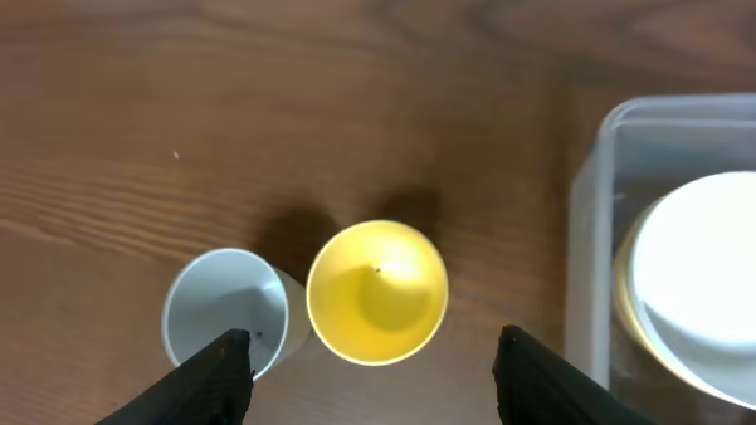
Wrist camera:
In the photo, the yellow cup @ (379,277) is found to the right of the gripper.
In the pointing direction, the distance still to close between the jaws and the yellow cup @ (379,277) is 17 cm.
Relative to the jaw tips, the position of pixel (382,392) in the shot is lower.
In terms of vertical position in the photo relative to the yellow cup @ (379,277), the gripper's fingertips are further down.
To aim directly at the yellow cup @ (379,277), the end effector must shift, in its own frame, down.
